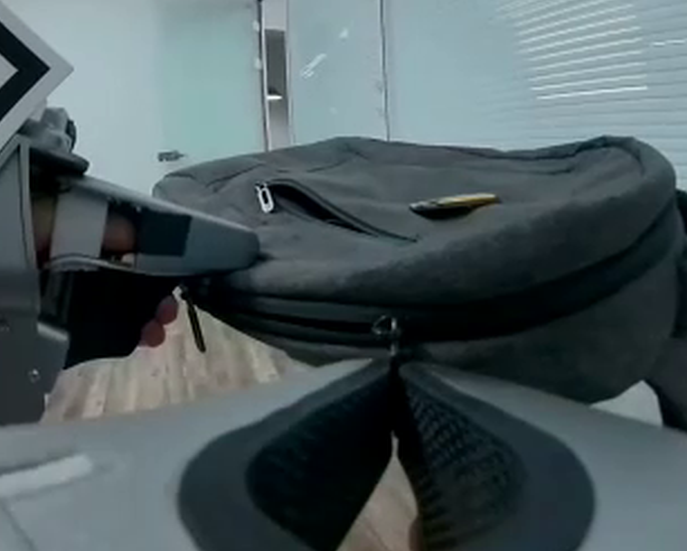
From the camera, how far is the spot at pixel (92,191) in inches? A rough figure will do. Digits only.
5

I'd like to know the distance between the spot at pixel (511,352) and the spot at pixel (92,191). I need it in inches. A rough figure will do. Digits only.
7

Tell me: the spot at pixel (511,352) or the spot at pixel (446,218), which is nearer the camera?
spot at pixel (511,352)

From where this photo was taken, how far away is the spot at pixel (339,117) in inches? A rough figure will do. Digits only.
55

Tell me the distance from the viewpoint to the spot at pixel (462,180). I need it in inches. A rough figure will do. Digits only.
12

